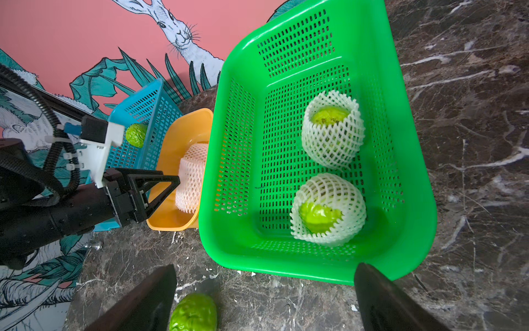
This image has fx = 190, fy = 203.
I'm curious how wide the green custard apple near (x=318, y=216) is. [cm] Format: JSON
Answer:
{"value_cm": 3.8}
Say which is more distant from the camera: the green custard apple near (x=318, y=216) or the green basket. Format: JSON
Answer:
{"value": "green basket"}
